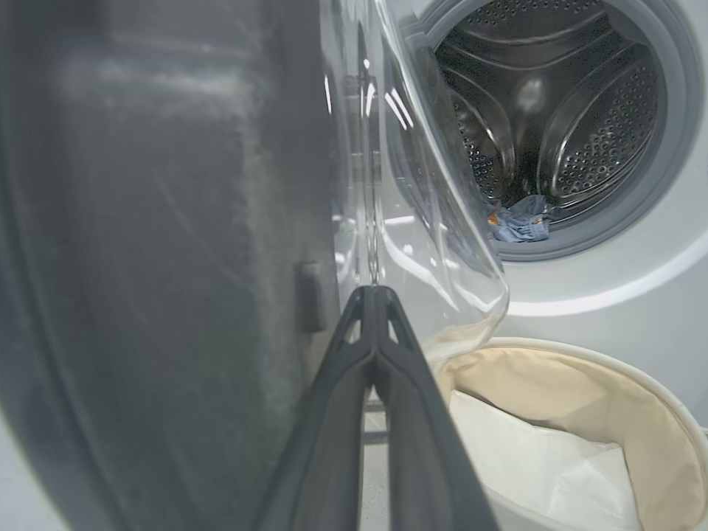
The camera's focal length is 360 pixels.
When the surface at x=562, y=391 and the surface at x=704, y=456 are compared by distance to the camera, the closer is the surface at x=704, y=456.
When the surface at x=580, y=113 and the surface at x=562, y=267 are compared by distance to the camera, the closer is the surface at x=562, y=267.
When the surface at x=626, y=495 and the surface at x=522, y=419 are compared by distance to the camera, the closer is the surface at x=626, y=495.
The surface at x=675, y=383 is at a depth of 0.470 m.
